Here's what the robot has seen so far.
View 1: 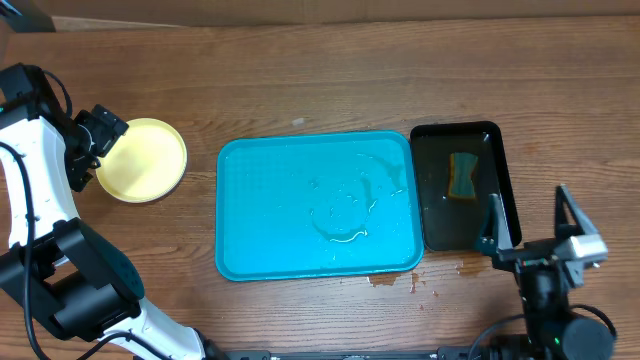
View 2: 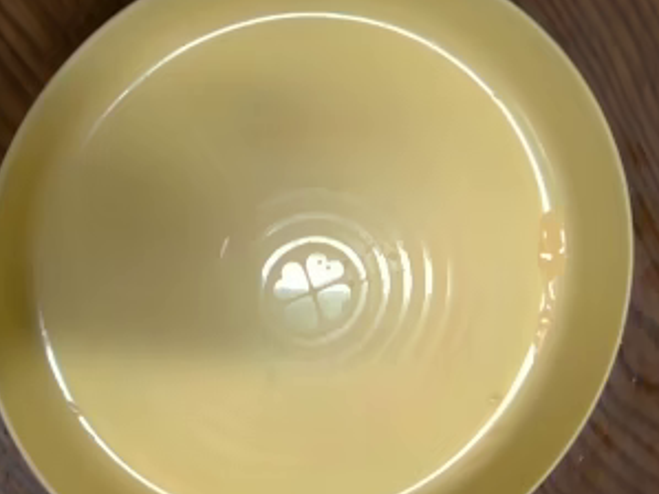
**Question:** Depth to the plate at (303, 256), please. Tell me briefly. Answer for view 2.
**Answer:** It's about 22.2 cm away.

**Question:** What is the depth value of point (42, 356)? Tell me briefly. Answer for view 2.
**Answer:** Somewhere near 19.9 cm.

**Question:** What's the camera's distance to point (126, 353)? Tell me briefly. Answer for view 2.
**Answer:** I'd estimate 21.0 cm.

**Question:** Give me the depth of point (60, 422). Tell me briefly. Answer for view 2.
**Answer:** 20.0 cm from the camera.

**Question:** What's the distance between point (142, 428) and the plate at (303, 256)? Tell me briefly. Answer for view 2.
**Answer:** The distance is about 7.3 cm.

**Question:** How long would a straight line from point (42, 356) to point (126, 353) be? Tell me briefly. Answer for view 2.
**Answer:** I'd say 2.4 cm.

